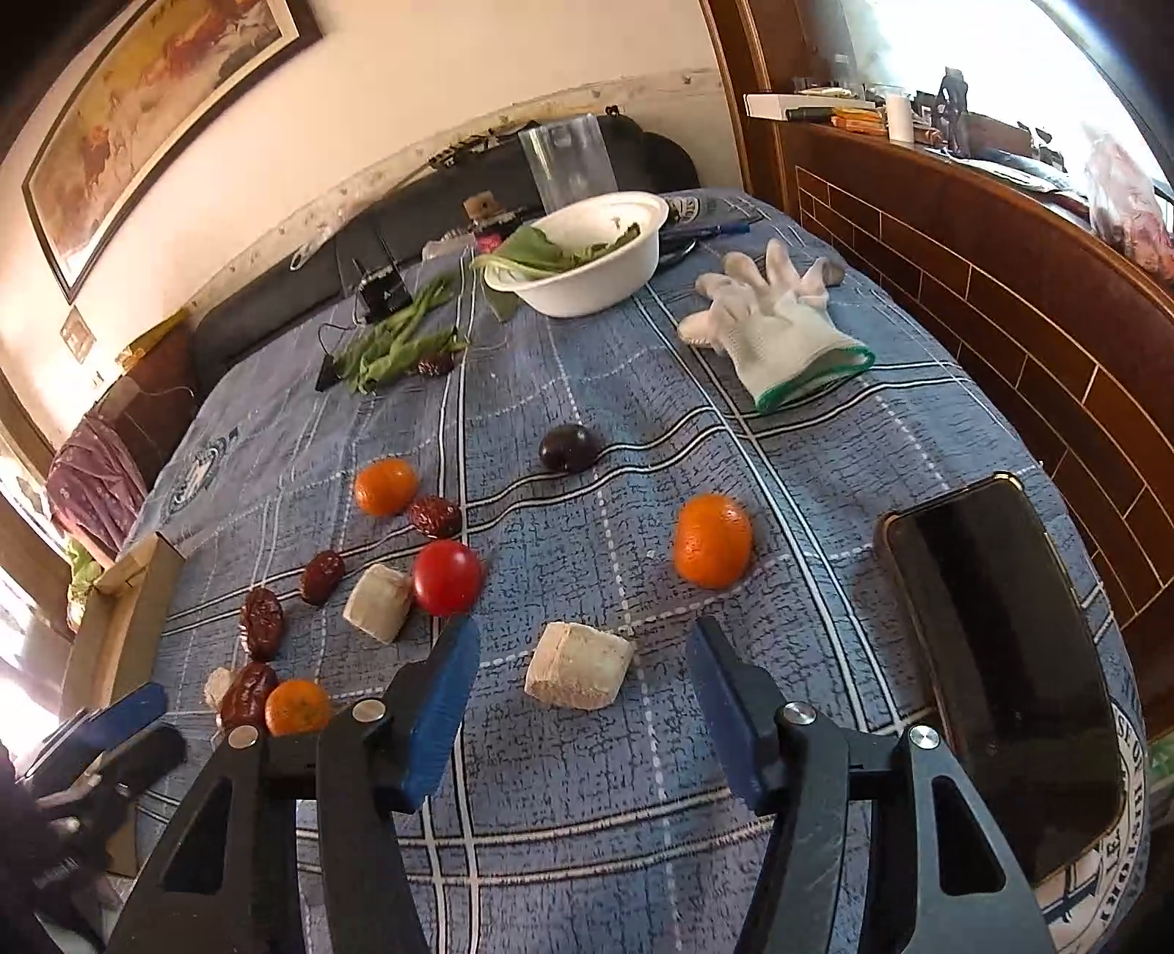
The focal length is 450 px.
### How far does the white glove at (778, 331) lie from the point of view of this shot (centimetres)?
20.7 cm

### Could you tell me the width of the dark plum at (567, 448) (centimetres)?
3.1 cm

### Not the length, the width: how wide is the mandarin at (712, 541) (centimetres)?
2.8 cm

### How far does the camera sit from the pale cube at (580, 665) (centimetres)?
13.1 cm

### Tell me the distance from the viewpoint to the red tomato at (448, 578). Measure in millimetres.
173 mm

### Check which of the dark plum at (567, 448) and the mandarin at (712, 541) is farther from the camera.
The dark plum

